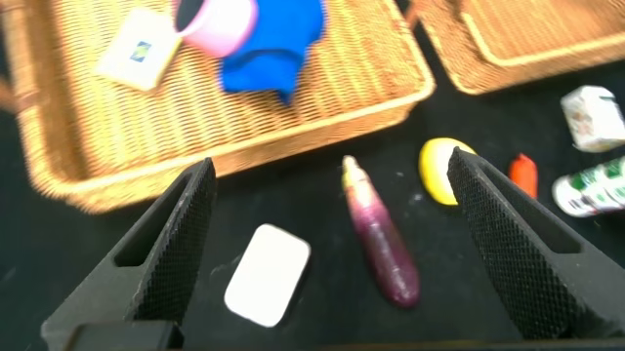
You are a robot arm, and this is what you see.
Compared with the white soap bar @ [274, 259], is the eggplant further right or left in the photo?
Right
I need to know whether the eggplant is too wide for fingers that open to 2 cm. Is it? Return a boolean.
True
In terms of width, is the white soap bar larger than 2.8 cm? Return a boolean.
True
